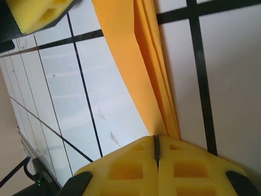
In this wrist-cam shot, is the paper plane near column 127, row 29 on the left or the right side of the fingers?
[1] right [2] left
[2]
Estimate how far from the lens the paper plane near column 127, row 29 is.
[1] 8.9 cm [2] 5.9 cm
[1]
vertical offset, wrist-cam image, gripper line to the paper plane near column 127, row 29
[1] 4.7 cm down [2] 4.7 cm up
[2]
